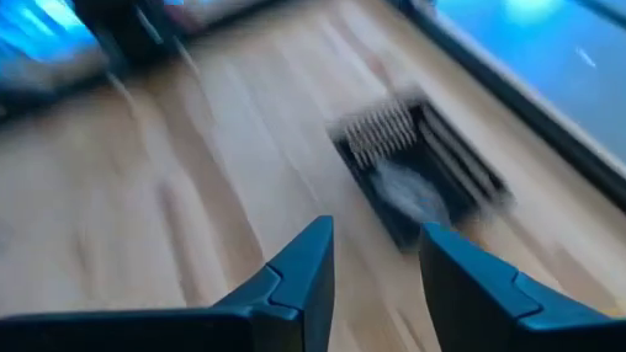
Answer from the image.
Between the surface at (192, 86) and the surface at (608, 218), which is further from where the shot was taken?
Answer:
The surface at (192, 86)
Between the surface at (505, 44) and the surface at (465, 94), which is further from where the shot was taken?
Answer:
The surface at (505, 44)
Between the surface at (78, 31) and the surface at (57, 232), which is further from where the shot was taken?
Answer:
The surface at (78, 31)
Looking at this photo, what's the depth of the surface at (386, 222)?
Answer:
387 millimetres
